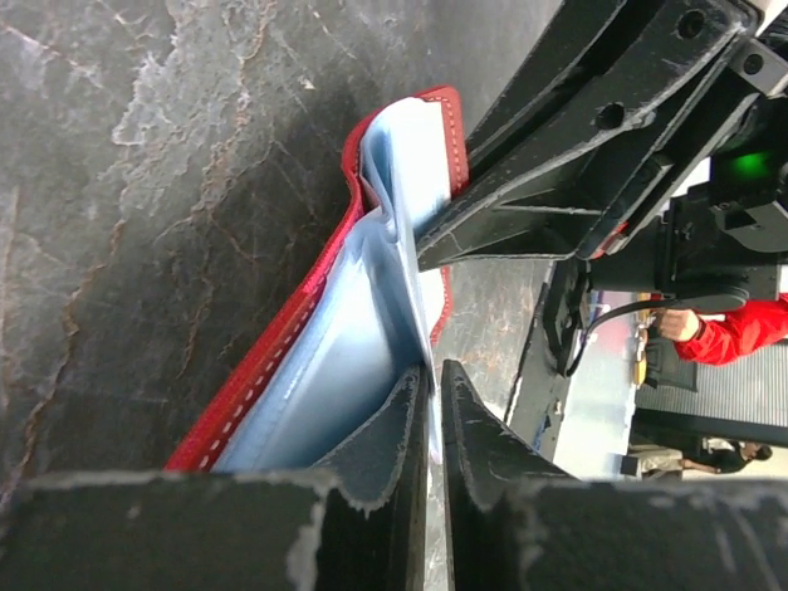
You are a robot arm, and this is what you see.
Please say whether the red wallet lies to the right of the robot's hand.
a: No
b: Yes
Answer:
a
